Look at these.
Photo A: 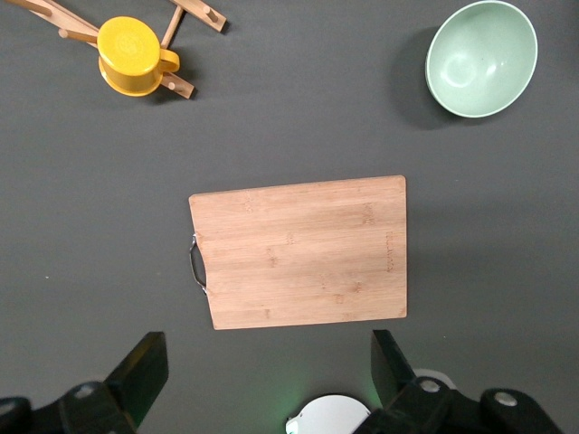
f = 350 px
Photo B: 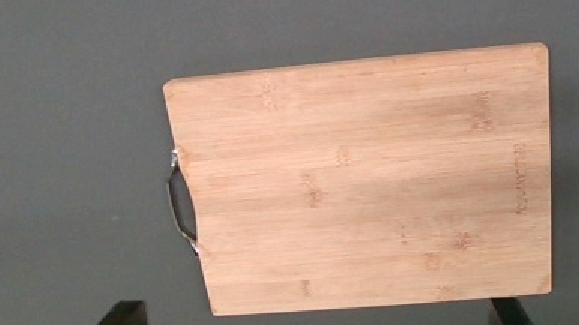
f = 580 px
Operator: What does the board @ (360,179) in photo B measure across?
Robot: 32.5 centimetres
